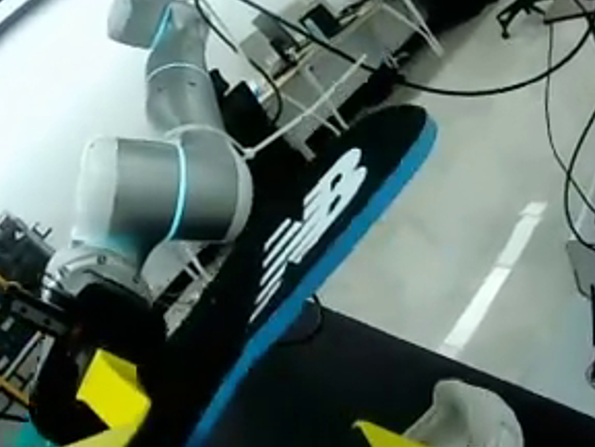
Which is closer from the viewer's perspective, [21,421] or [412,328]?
[412,328]

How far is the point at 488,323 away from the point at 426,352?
3.517 ft

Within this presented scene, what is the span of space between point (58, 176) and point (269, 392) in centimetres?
295.2

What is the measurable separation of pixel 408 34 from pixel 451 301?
3.558 meters

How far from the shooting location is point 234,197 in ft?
1.388

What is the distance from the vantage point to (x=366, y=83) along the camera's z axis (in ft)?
13.008

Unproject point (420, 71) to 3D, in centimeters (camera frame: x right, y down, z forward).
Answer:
(115.7, -141.6, 377.0)

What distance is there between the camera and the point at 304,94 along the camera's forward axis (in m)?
3.510

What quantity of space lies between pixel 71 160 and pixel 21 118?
1.723 ft

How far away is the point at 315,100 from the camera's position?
3565 millimetres

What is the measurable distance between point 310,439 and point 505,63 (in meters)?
3.129

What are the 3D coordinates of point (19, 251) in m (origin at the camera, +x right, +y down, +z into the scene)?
(-1.790, 0.142, 2.407)

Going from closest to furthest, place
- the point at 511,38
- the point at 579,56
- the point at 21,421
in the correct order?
1. the point at 579,56
2. the point at 21,421
3. the point at 511,38

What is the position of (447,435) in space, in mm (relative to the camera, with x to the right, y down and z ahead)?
(106, 140, 259)

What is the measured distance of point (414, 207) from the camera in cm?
221.7

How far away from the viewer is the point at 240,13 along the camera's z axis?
3.482m

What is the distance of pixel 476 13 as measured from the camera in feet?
13.144

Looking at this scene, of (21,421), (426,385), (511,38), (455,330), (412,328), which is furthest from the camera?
(511,38)

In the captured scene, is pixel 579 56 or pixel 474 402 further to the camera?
pixel 579 56

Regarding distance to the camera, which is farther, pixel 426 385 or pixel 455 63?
pixel 455 63

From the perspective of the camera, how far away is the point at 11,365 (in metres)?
2.376

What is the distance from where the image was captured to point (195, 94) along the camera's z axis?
0.507 metres

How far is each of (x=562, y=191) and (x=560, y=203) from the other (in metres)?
0.081
